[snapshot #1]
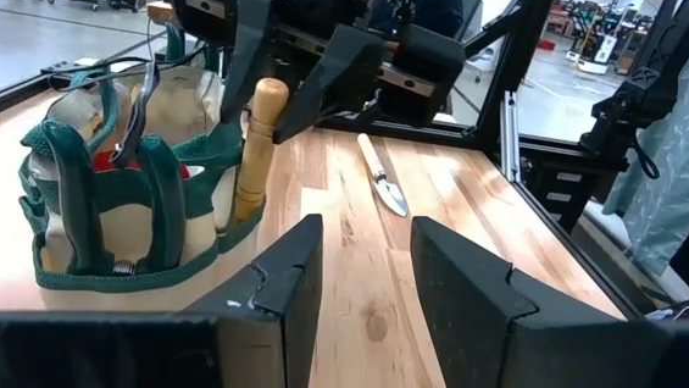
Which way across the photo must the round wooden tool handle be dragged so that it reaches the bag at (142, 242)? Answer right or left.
Left.
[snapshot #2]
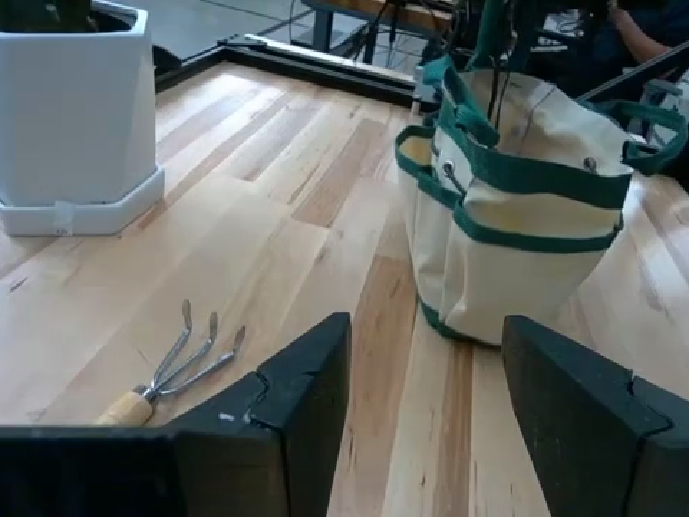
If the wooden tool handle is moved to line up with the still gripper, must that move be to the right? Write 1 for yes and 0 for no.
1
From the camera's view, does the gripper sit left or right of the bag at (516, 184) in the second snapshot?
Left.
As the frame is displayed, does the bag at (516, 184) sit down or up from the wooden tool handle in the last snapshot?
Up.
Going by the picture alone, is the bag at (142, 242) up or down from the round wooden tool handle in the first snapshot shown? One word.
Down.
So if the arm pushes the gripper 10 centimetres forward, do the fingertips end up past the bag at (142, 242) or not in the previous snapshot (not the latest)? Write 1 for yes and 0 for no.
1
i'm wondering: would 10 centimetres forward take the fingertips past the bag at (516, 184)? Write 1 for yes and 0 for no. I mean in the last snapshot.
0
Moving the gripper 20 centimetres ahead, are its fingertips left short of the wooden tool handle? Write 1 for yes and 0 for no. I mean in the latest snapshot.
0
